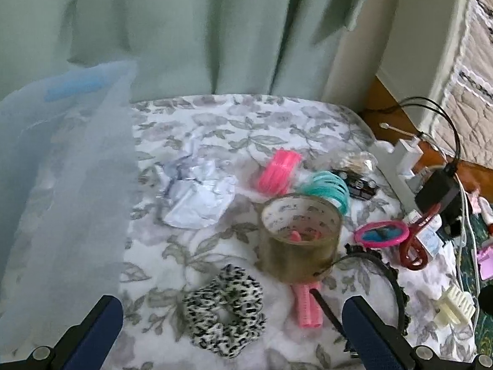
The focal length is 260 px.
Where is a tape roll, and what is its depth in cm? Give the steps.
Pixel: (292, 261)
Edge pixels: (260, 238), (339, 238)
Size in the image = 339 - 260 = 79 px
Physical size ~ 7.3 cm
Distance from the camera = focal length * physical size / size in the image = 260 * 7.3 / 79 = 24.0 cm
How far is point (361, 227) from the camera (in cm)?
31.2
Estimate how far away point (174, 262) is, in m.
0.274
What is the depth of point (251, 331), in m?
0.219
